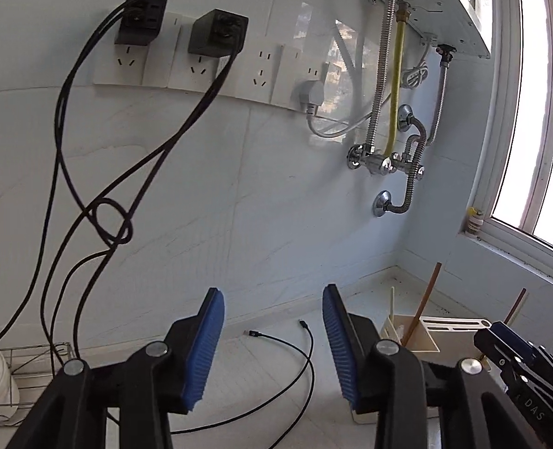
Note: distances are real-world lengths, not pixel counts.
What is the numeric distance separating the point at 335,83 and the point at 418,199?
1.655 feet

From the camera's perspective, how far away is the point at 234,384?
39.9 cm

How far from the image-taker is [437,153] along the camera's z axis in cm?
70.9

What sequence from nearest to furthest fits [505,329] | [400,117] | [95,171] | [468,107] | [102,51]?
1. [505,329]
2. [102,51]
3. [95,171]
4. [400,117]
5. [468,107]

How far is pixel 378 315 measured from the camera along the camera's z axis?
0.64 m

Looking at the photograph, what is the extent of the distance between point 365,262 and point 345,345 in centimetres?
67.0

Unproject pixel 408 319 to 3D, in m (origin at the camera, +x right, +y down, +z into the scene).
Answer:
(0.189, 0.136, 0.364)

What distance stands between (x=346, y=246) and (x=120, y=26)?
1.892ft

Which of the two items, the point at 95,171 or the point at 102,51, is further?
the point at 95,171

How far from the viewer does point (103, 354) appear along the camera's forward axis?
1.146 ft

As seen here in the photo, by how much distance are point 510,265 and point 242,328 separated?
2.236 feet

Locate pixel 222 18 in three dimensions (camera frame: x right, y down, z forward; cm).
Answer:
(-5.1, -19.7, 21.8)

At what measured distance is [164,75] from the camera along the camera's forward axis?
0.27 m

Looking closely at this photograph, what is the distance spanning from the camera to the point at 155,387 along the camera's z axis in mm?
62

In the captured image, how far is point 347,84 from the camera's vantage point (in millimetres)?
435

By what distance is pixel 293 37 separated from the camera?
34.3 centimetres

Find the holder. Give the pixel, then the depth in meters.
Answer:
[415, 338], 0.351 meters

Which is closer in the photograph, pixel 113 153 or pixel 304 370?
pixel 113 153
